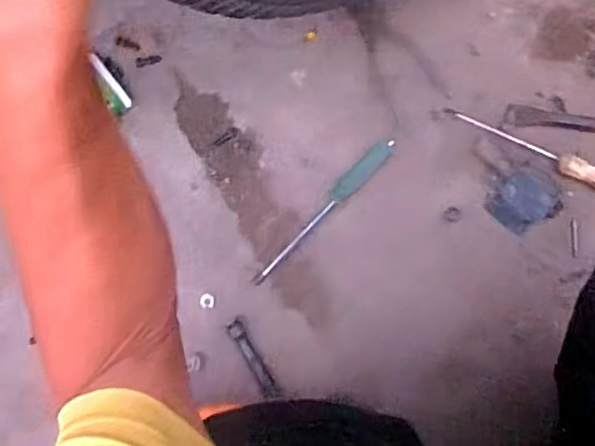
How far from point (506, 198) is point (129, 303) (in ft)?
1.763

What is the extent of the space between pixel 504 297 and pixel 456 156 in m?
0.192

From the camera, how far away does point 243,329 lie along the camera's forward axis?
0.757 m

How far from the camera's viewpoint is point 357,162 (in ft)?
2.455

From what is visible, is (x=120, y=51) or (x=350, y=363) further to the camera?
(x=120, y=51)

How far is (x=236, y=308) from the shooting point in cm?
76.6

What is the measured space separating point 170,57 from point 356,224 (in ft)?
1.144

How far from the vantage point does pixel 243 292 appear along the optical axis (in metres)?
0.767

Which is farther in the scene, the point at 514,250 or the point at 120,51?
the point at 120,51

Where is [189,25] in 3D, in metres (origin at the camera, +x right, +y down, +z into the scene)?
(-0.150, -0.273, 0.793)

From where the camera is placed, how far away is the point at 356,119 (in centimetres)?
75.6

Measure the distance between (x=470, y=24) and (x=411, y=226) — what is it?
0.272m

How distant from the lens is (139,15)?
31.94 inches

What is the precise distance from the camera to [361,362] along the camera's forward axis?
72.5 cm

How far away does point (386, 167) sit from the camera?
734 millimetres

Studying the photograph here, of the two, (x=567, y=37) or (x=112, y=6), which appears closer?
(x=567, y=37)

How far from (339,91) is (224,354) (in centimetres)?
38.1

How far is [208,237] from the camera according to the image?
77.7cm

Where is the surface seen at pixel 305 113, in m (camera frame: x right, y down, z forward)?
(0.011, -0.148, 0.769)

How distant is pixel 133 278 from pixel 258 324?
1.523ft

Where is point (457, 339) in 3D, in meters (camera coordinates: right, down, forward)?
(0.206, 0.150, 0.739)
